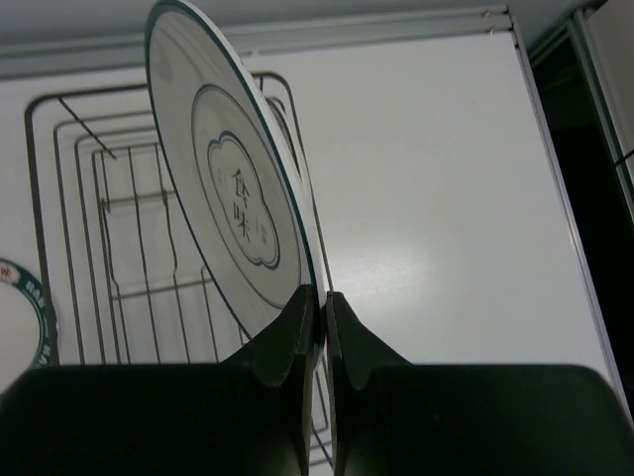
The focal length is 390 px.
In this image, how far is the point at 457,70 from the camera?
1.846 ft

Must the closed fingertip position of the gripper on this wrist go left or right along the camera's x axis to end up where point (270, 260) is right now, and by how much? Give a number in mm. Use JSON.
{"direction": "left", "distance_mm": 25}

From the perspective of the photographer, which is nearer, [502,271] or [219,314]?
[219,314]

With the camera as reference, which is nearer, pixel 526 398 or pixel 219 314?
pixel 526 398

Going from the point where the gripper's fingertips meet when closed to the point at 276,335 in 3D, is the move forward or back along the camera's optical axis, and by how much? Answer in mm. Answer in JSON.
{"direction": "back", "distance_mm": 52}

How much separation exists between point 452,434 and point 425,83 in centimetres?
58.9

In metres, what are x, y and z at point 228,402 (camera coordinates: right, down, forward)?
(-0.009, 0.015, 0.038)

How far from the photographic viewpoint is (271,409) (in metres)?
0.054

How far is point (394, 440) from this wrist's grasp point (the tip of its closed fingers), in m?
0.112

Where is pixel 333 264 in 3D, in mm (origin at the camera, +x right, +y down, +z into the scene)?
(11, 27, 490)

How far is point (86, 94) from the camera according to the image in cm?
46.9

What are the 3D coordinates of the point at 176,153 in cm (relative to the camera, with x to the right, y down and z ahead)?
(-9.1, -5.5, 24.1)

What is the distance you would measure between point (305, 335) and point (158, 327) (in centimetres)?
39.9

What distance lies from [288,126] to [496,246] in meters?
0.323

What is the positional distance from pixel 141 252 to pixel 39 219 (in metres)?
0.105

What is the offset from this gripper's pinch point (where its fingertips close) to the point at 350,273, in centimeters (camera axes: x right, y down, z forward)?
(3.5, 1.7, 34.3)

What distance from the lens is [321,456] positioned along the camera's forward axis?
1.495 feet

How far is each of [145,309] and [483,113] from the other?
0.523m

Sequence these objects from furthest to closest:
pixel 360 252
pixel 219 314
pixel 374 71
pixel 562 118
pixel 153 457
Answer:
pixel 562 118
pixel 374 71
pixel 360 252
pixel 219 314
pixel 153 457

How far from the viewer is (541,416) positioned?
0.103 ft

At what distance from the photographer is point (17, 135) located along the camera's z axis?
1.494 feet

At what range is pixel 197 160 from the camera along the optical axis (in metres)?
0.226

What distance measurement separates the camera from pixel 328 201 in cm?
50.1

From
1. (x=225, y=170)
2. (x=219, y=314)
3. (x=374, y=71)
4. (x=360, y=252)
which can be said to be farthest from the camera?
(x=374, y=71)

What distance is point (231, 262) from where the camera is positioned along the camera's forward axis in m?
0.244

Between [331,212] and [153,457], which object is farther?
[331,212]

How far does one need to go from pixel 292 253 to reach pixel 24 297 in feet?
1.344
